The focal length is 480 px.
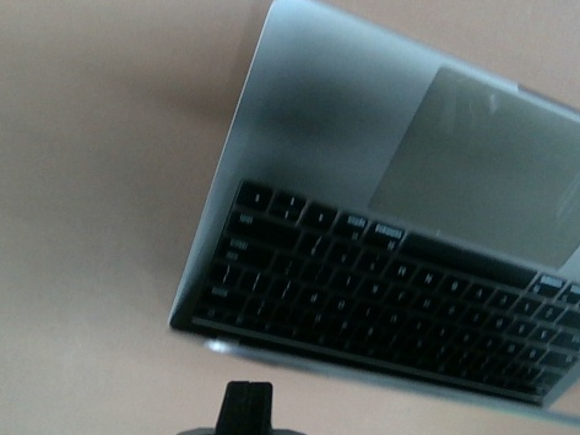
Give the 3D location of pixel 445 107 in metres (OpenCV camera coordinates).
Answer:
(0.077, -0.055, 0.239)

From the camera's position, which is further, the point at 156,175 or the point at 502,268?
the point at 502,268

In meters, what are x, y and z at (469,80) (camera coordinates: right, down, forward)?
(0.087, -0.067, 0.234)

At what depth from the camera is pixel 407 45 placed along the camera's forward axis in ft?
0.73

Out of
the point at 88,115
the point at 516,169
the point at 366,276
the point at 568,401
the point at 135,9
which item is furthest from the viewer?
the point at 568,401

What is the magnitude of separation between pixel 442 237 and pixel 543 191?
0.198ft

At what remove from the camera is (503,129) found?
248 millimetres

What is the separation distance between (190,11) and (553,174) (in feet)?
0.68

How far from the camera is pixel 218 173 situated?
25.0 cm

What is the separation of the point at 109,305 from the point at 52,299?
3.5 cm

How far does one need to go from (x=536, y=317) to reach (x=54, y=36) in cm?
33.0

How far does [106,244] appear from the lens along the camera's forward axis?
0.27m

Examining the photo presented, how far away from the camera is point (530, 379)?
0.35 meters

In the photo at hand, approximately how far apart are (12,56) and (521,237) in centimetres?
28.7

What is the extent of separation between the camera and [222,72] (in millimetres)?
227

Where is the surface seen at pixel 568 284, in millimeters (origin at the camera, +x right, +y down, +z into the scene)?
(180, 44, 308)

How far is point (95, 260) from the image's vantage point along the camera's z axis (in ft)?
0.91

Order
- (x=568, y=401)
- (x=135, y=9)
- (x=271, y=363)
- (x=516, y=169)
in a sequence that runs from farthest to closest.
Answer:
(x=568, y=401) > (x=271, y=363) > (x=516, y=169) > (x=135, y=9)

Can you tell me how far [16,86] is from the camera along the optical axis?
0.733 ft

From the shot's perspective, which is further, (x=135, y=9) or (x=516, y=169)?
(x=516, y=169)

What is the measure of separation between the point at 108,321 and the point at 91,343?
0.080ft

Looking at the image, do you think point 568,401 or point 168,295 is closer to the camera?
point 168,295

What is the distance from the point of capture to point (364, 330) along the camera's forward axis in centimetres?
31.4
